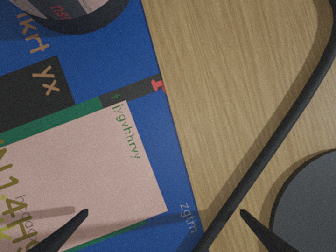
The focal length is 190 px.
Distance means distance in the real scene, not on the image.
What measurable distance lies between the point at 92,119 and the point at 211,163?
7.1 cm

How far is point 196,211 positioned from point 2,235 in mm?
108

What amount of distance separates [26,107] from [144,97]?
66 mm

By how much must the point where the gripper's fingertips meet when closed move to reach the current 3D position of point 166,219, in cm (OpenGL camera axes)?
(0.1, -0.7, -0.6)

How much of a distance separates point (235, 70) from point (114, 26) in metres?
0.07

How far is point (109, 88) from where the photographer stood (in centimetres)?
10.8

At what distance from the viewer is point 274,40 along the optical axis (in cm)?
10.8

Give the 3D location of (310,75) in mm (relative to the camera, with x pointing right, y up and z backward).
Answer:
(79, 28, -108)

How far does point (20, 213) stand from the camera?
107mm

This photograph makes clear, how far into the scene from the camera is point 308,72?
10.8 centimetres

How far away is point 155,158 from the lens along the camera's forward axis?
0.353 feet

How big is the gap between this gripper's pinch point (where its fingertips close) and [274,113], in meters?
0.08

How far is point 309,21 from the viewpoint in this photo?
0.354 ft

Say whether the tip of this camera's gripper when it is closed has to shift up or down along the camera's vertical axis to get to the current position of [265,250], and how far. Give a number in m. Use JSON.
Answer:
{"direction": "down", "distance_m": 0.023}

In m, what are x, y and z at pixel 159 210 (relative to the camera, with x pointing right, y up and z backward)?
(-0.005, -0.047, -0.107)

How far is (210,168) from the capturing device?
10.7cm

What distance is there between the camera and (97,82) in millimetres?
108

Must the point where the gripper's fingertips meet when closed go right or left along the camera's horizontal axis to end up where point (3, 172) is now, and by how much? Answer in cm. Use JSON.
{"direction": "left", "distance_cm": 9.0}

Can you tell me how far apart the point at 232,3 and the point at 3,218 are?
0.17m

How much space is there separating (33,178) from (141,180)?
0.06 metres

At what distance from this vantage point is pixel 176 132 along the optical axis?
10.8cm

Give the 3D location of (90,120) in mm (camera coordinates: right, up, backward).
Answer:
(-43, 3, -108)
